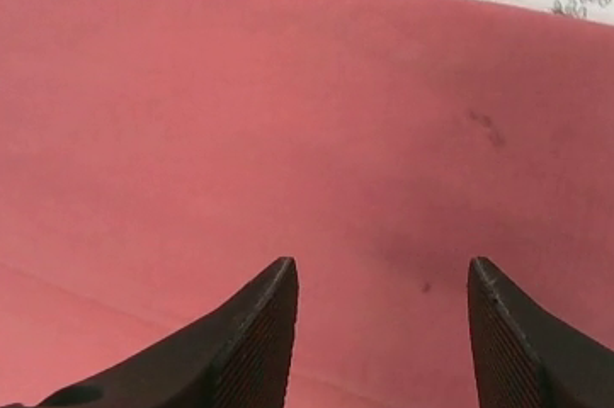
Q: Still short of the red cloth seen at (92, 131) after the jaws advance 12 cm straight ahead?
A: No.
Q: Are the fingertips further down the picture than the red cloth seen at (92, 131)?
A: Yes.
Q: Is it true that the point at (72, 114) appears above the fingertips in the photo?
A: Yes.
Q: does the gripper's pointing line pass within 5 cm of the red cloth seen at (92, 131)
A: No.
